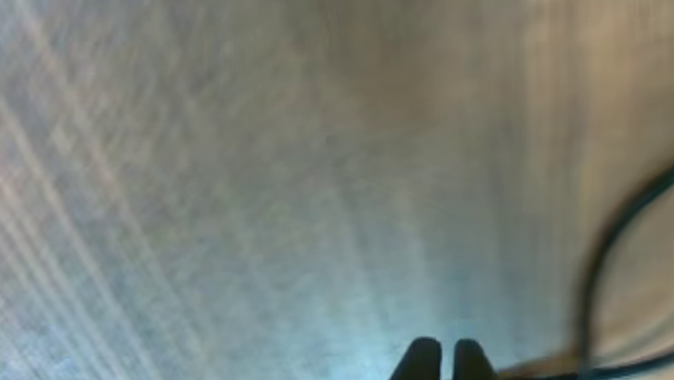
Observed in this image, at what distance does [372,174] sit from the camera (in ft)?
0.37

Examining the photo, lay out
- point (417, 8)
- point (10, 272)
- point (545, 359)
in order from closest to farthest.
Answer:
1. point (417, 8)
2. point (10, 272)
3. point (545, 359)

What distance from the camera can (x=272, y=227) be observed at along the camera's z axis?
0.12 m

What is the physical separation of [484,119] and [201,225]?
2.07 inches

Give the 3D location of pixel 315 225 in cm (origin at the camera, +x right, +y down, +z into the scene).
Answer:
(-0.3, 0.6, 11.9)

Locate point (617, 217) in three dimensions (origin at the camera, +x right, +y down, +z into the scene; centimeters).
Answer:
(5.6, 0.6, 12.1)

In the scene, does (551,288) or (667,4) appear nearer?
(667,4)

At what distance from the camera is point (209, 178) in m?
0.11

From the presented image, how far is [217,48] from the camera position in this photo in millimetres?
101

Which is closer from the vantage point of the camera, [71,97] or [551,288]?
[71,97]

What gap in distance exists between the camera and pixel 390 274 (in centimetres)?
12.6

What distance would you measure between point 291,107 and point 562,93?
47 millimetres

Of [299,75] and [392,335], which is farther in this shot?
[392,335]

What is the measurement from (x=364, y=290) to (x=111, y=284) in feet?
0.15

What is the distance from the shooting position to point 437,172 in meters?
0.11

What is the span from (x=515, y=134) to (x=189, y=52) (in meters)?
0.06

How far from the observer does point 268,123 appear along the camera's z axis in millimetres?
108

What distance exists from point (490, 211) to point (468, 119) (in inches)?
0.81

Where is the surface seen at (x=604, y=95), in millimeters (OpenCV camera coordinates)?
(48, -17, 107)

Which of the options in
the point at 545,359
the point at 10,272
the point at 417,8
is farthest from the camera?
the point at 545,359

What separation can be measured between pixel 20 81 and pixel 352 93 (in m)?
0.05

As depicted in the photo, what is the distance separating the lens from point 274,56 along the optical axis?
0.10 m

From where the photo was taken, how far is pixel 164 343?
13.1 cm
